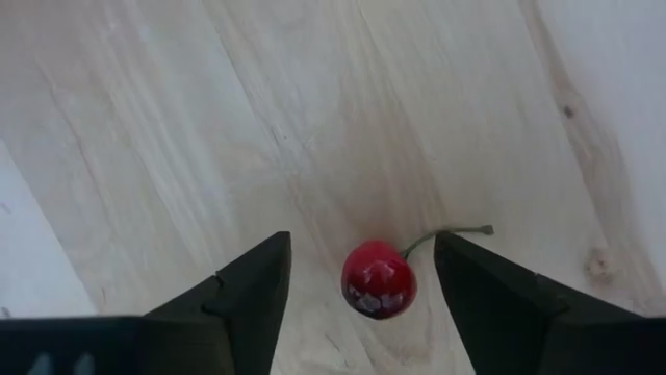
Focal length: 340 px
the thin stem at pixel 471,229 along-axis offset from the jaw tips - 0.5 centimeters
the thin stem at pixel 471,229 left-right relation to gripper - Right
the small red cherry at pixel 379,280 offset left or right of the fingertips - 0.3 centimeters right
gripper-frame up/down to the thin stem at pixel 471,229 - 0.4 centimeters up
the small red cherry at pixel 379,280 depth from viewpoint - 10.1 centimeters
